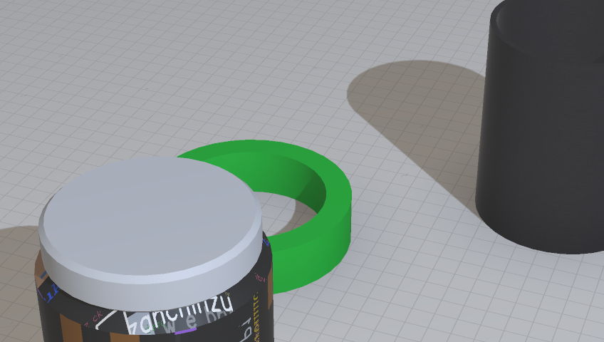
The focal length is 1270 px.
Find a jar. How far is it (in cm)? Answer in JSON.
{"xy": [154, 256], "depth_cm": 41.4}
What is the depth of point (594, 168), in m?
0.59
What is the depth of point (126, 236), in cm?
42.4
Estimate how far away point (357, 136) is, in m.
0.71
